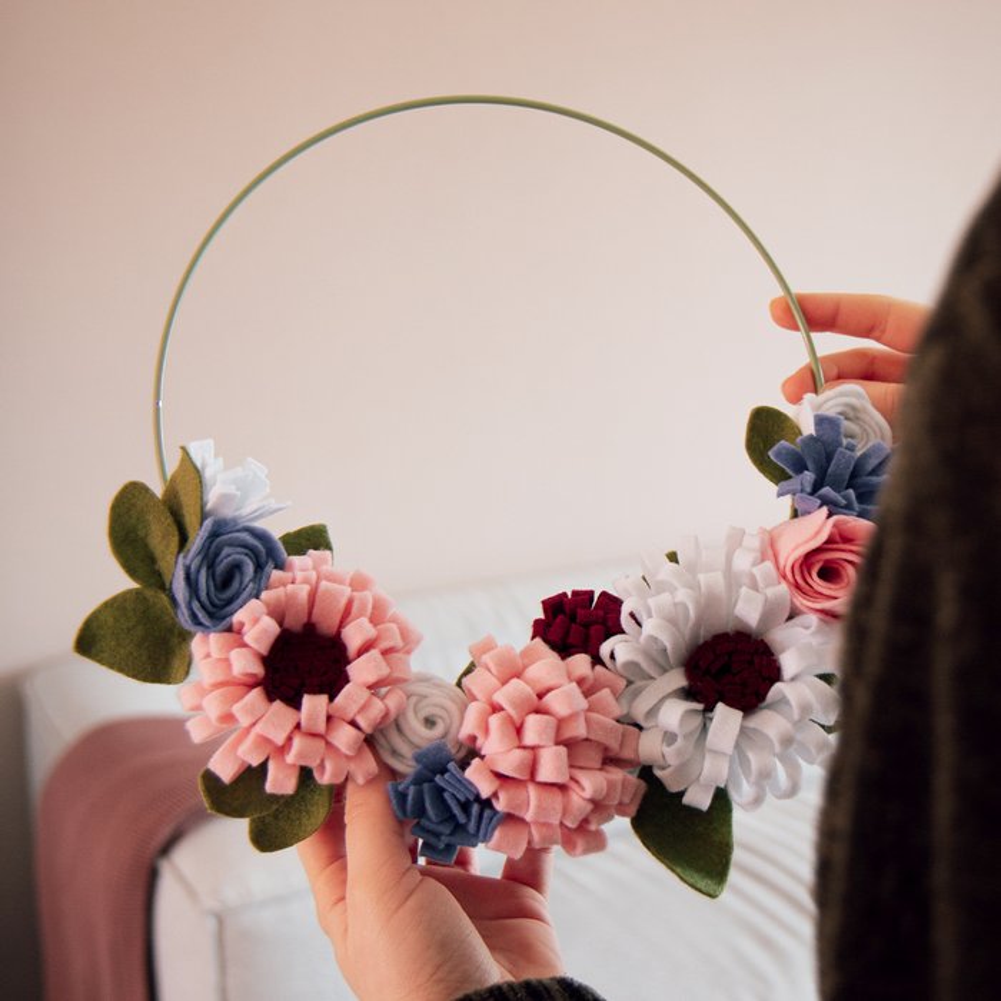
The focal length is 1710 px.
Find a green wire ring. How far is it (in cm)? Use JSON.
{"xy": [416, 106], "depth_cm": 68.5}
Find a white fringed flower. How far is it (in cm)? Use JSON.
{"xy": [722, 672], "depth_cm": 64.8}
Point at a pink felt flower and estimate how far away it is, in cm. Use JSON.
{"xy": [301, 677], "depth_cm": 64.5}
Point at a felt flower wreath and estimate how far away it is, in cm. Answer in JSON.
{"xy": [511, 714], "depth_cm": 62.9}
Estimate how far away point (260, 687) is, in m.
0.643
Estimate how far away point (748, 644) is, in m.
0.651
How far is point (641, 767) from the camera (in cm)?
66.0
